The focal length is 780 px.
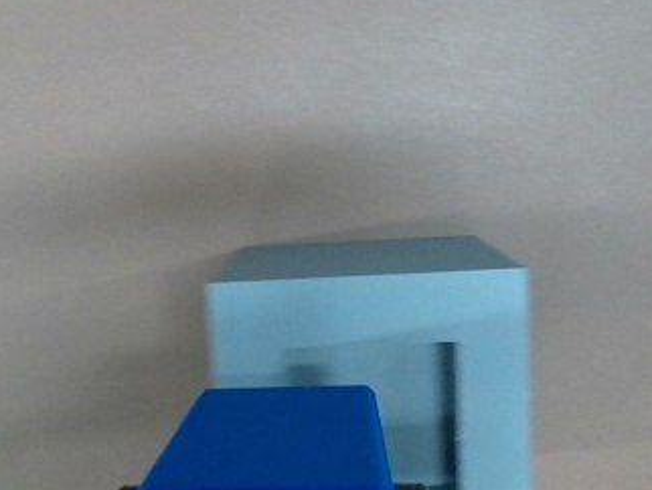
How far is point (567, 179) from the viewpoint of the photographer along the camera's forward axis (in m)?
0.290

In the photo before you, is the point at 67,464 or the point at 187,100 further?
the point at 67,464

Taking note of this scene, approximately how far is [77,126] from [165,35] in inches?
1.85

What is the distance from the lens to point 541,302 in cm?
29.7

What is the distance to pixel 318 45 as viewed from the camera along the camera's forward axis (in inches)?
11.21

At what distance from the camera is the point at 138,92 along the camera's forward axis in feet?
0.944

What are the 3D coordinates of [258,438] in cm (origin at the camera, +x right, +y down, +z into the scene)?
(-1.4, 3.9, 15.6)

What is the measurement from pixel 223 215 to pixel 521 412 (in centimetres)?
13.1

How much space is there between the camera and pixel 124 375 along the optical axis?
0.993 feet

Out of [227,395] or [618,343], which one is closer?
[227,395]

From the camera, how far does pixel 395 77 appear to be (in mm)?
286

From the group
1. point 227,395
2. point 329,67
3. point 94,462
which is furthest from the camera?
point 94,462

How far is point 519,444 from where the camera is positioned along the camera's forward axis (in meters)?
0.226

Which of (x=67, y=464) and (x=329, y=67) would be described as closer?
(x=329, y=67)

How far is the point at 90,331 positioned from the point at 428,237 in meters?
0.134

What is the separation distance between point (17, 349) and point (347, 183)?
14.3 centimetres

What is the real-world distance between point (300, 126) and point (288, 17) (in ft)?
0.131

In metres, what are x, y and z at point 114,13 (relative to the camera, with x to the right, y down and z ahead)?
(-0.077, -0.085, 0.284)

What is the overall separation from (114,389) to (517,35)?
0.203 m

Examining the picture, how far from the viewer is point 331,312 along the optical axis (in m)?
0.222

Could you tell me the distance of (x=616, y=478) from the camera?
0.306 m

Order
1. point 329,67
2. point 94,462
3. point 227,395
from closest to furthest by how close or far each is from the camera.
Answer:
point 227,395 → point 329,67 → point 94,462

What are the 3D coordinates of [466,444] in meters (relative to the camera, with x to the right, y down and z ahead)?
(0.041, 0.058, 0.226)
